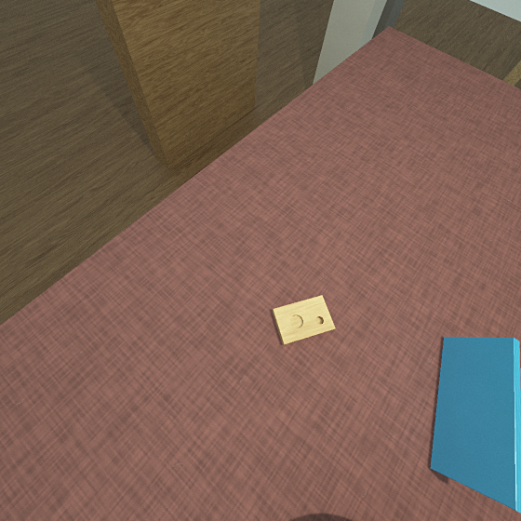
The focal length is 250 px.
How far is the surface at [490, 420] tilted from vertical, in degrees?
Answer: 20
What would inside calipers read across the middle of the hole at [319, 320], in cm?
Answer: 1
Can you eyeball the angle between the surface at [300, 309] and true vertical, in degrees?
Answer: 90
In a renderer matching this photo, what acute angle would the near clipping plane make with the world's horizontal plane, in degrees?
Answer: 24
